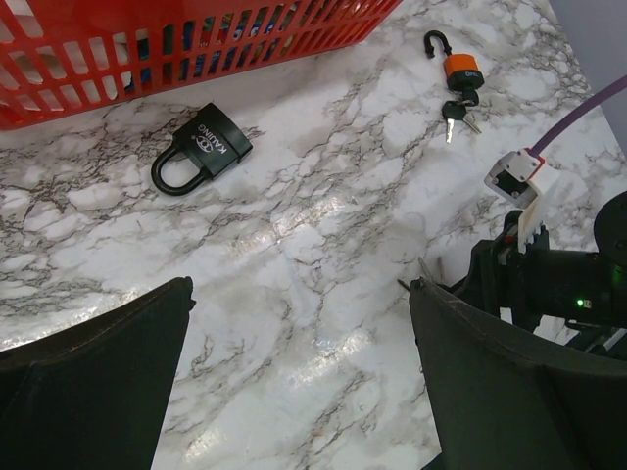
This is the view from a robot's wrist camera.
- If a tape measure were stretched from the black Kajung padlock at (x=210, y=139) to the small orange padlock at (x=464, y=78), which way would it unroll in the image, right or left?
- right
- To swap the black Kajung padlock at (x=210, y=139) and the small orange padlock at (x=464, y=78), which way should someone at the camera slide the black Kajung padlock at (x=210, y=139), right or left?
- right
